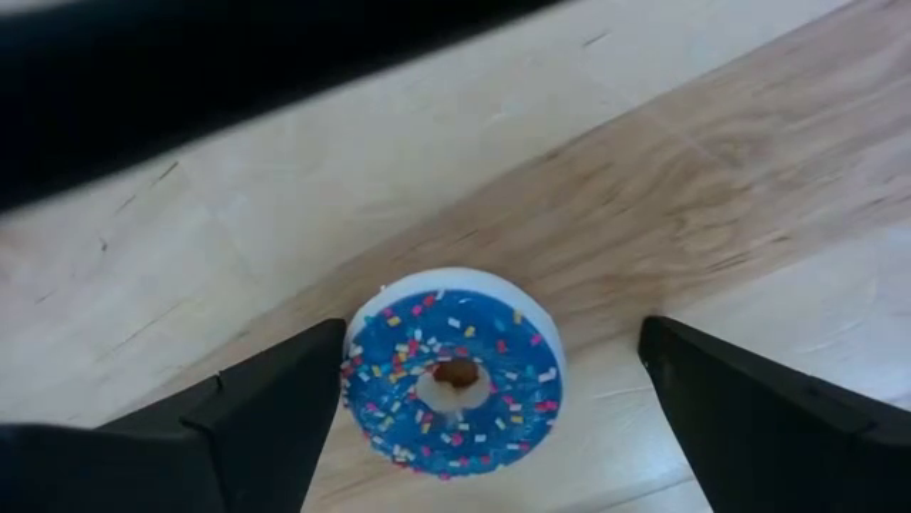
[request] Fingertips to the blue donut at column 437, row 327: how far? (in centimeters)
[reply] 2.2
